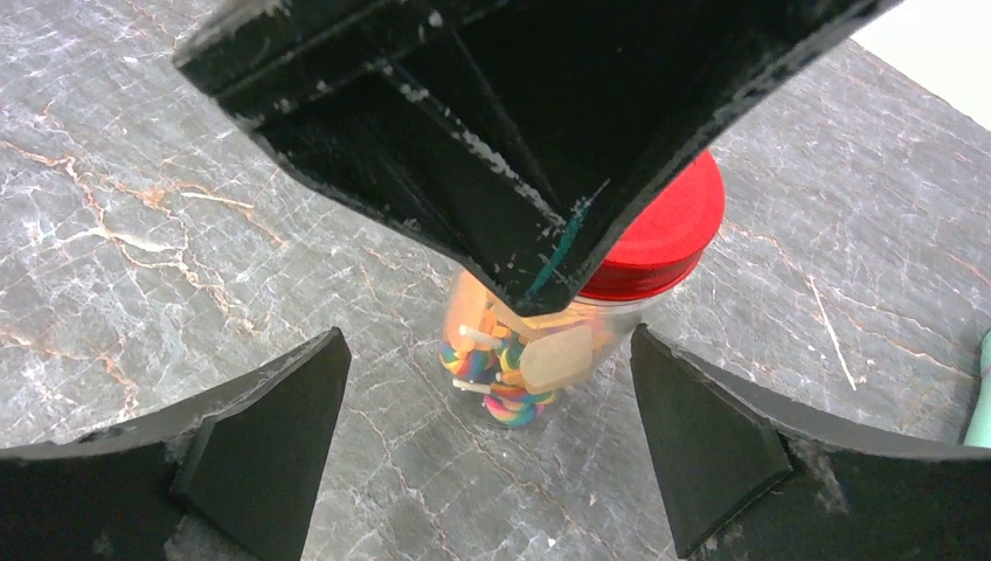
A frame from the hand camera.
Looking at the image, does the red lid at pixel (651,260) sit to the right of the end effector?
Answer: yes
